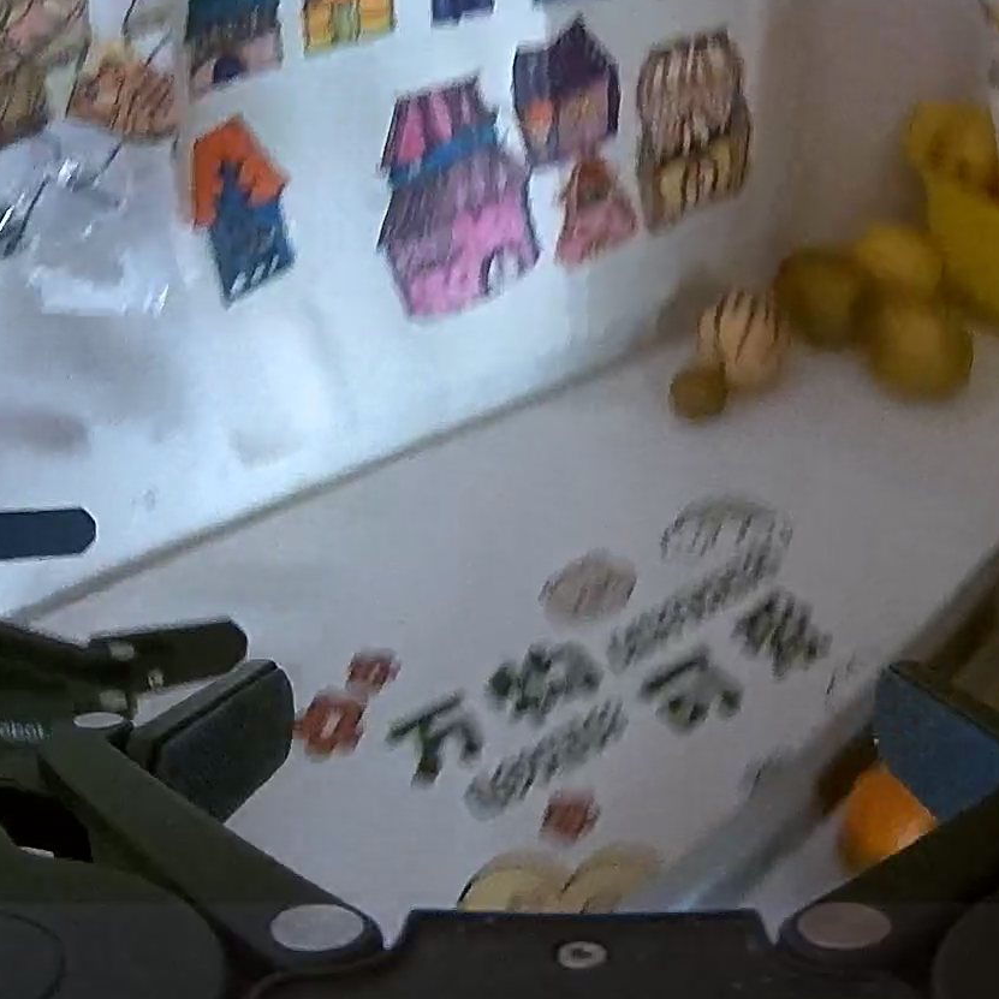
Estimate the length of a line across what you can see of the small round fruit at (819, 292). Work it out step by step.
True size ≈ 5.7 cm
Edge pixels: (809, 343), (829, 249)
Size in the image = sqrt((829 - 809)^2 + (343 - 249)^2) = 96 px
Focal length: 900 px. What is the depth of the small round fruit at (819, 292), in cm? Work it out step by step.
Distance = focal length * true size / size in the image = 900 * 5.7 / 96 = 53.4 cm
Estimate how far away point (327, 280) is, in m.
0.399
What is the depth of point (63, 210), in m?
0.318
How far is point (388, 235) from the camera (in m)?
0.403
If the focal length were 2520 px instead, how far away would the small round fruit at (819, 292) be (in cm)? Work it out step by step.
Distance = focal length * true size / size in the image = 2520 * 5.7 / 96 = 149.6 cm
